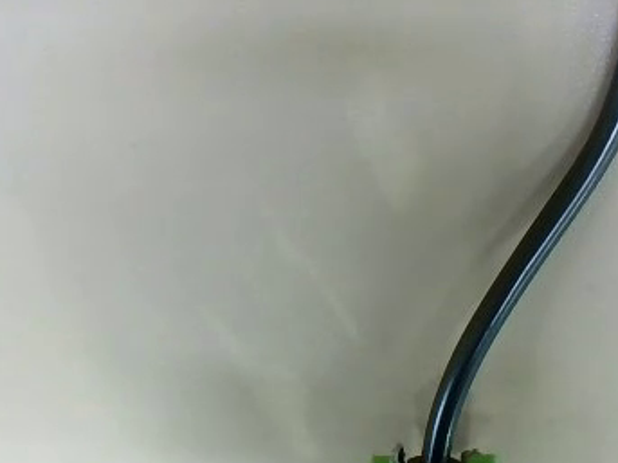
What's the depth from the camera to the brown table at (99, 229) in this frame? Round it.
16 cm from the camera.

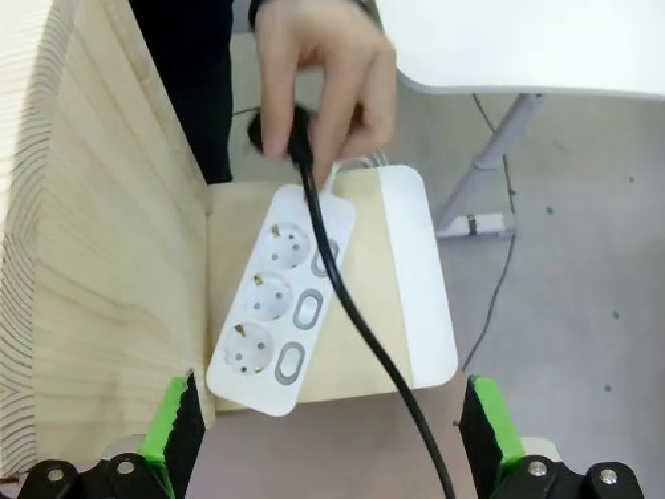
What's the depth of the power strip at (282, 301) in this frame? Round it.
36 cm from the camera.

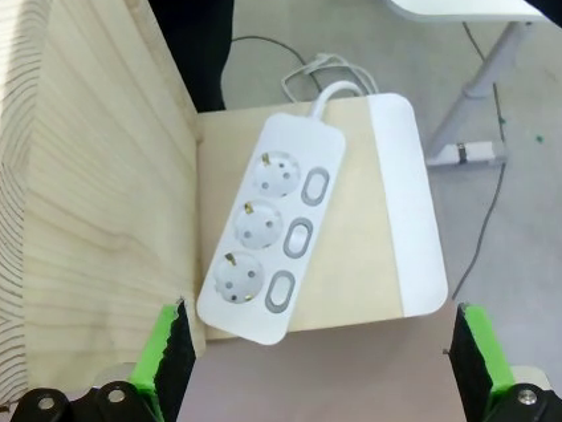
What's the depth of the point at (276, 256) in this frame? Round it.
35 cm from the camera.

